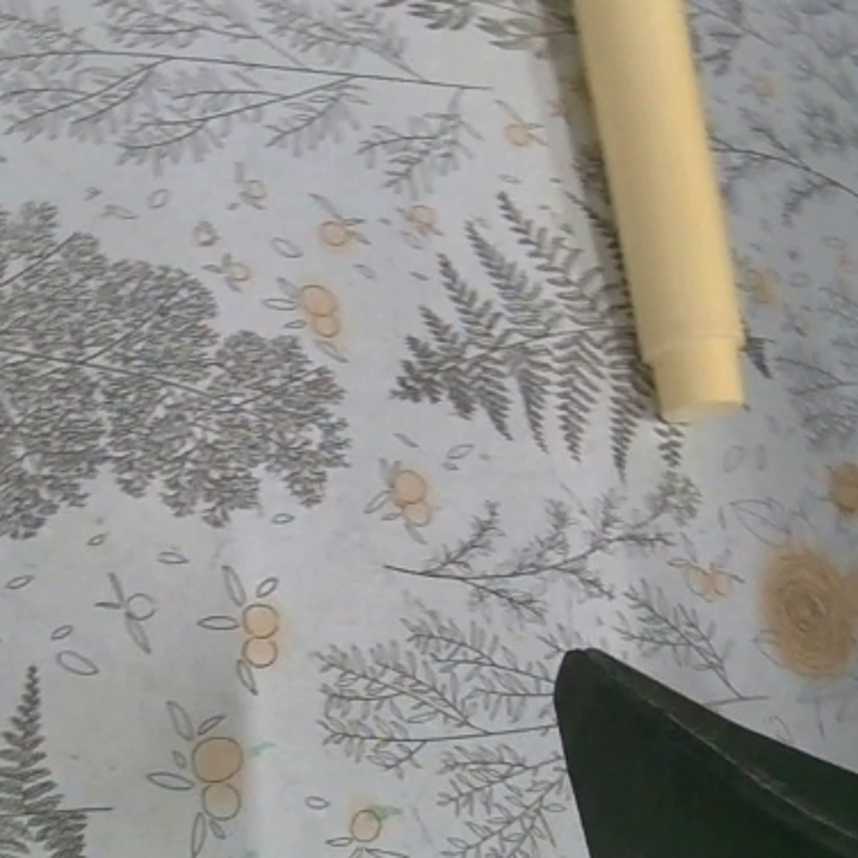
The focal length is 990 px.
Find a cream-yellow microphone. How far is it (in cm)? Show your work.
Location: (658, 108)
Edges: (613, 203), (718, 183)
Size in pixels = √((718 - 613)² + (203 - 183)²) = 107 px
Physical size ≈ 3.3 cm
Depth = focal length × physical size / size in pixels = 990 × 3.3 / 107 = 30.5 cm
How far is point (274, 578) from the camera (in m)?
0.26
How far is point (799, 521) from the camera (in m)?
0.34
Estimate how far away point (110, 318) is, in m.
0.26
